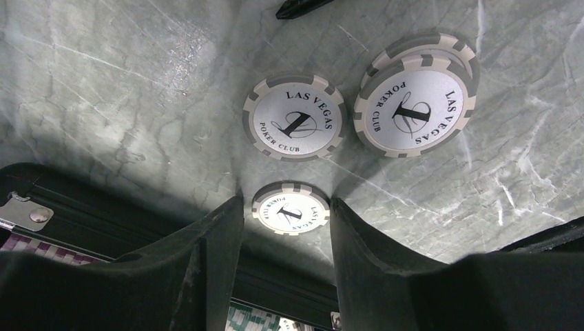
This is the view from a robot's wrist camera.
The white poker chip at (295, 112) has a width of 3.9 centimetres.
